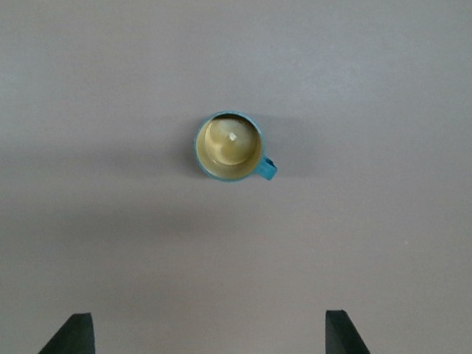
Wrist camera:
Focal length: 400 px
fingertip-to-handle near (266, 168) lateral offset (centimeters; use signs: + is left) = -5.5
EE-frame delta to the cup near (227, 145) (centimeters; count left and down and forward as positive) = [-0.3, -5.6, 39.3]
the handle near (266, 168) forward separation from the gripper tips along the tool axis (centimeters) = 36.9
